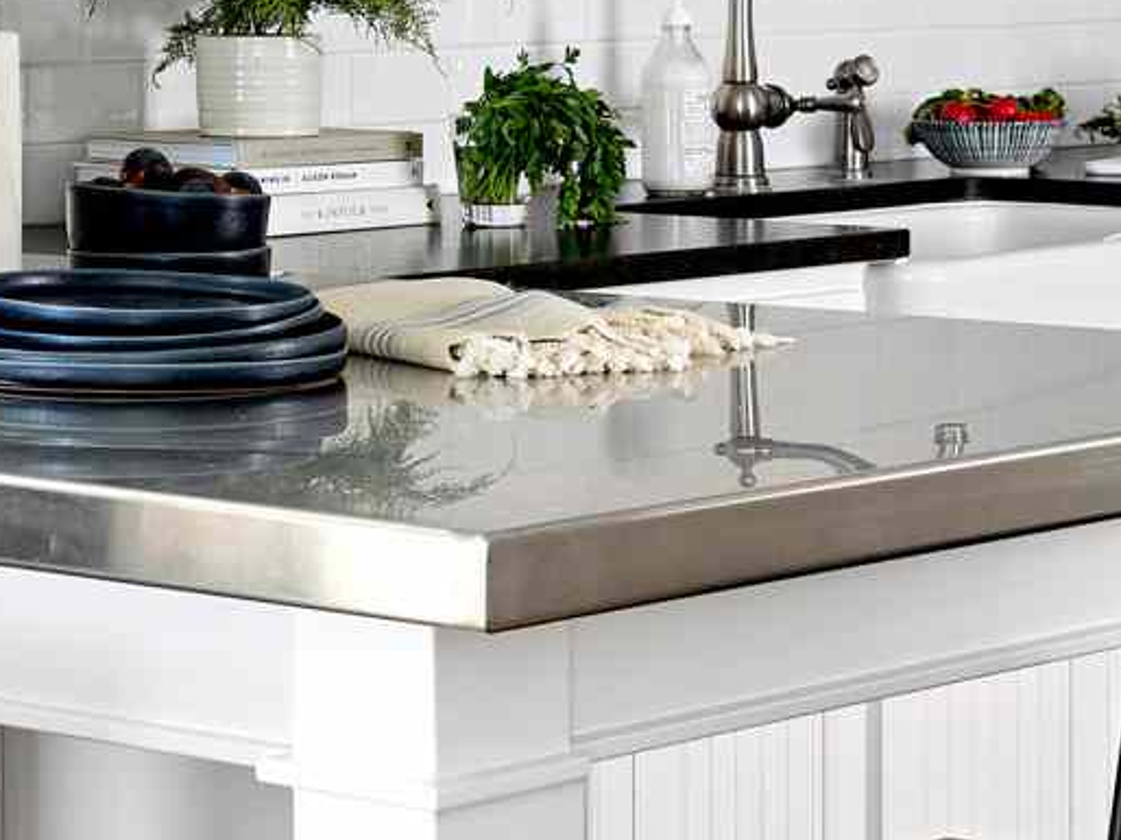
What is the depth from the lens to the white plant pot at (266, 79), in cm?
443.0
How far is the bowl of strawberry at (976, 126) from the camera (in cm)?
543.8
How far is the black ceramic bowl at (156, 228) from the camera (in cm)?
269.1
